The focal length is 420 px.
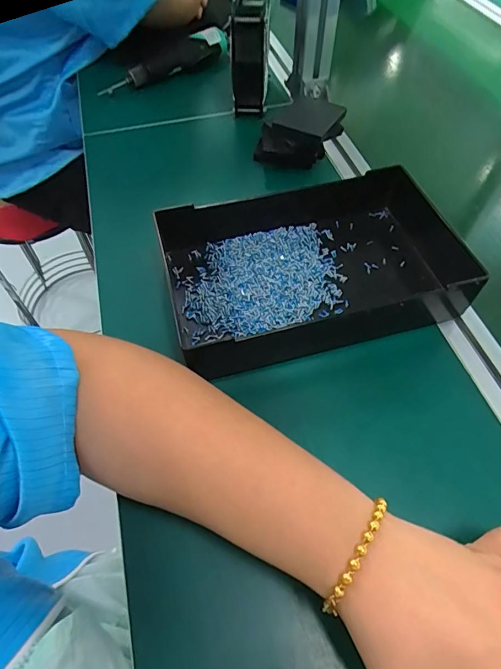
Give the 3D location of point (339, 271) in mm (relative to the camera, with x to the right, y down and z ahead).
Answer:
(87, -61, 411)

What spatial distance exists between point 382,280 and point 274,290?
106 millimetres

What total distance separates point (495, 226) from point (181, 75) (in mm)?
690

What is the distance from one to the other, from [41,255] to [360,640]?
130.4cm

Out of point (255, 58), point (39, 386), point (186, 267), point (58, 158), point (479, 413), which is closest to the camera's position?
point (39, 386)

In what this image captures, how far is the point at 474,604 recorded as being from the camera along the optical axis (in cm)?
19.4

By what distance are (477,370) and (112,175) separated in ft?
2.349

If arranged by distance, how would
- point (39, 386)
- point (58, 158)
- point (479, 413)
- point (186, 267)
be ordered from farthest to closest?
point (58, 158), point (186, 267), point (479, 413), point (39, 386)

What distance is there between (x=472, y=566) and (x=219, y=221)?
33.9cm

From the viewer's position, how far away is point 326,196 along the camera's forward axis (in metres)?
0.441

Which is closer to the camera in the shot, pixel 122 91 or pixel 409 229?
pixel 409 229

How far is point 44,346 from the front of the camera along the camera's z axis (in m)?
0.254

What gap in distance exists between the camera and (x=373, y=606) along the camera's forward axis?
200 mm

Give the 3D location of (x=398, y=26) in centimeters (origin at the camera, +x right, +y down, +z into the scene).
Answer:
(46.1, -95.6, 131.0)

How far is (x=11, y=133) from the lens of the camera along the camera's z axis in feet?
2.371

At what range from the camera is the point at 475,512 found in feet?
0.964

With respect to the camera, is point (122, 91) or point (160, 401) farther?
point (122, 91)

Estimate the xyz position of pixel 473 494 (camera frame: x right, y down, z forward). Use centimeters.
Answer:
(16.0, 11.5, 30.1)

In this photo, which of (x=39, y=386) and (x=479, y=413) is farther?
(x=479, y=413)

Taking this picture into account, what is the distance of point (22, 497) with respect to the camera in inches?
9.19

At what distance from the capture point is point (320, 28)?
1.724 feet

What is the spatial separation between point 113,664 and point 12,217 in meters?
0.828

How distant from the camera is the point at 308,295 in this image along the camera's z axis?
0.393m
